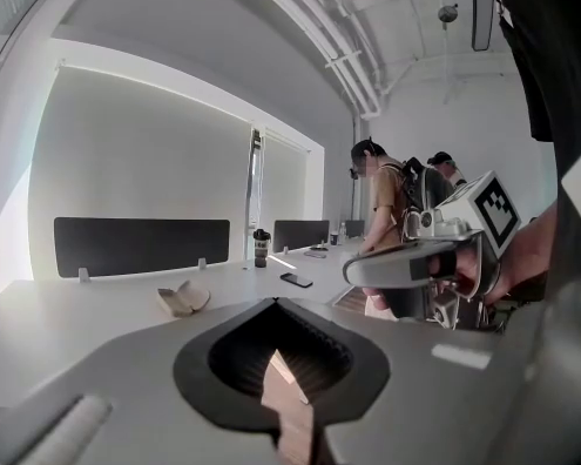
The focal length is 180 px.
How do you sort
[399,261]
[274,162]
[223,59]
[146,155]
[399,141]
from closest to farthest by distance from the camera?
[399,261] → [146,155] → [223,59] → [274,162] → [399,141]

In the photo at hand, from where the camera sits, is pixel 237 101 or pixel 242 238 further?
pixel 242 238

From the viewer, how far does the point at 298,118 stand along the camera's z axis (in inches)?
58.13

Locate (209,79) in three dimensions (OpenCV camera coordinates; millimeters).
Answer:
(-448, -857, 723)

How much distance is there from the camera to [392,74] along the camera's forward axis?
2264 mm

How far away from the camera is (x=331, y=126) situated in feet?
6.660

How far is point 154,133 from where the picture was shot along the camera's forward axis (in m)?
0.693

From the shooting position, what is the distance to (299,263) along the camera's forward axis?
1110mm

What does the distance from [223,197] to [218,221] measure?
0.980ft

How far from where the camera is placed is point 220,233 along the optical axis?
2.931ft

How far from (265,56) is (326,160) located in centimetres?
120.1

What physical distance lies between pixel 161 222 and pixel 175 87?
79.0cm

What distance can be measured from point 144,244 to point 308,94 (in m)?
1.983

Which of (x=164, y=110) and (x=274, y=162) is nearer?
(x=164, y=110)

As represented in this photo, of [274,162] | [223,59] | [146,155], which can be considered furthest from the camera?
[274,162]

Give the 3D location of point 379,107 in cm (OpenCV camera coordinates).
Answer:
(152.2, -203.4, 237.0)

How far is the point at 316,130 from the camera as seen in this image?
5.670ft

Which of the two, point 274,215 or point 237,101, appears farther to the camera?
point 274,215

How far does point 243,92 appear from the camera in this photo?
2.996 feet

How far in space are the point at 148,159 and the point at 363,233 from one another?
297.0 centimetres

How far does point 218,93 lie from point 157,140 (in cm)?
46.3

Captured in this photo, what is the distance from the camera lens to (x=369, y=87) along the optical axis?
6.287 ft

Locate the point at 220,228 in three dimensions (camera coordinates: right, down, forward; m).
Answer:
(-0.371, -0.018, 0.892)
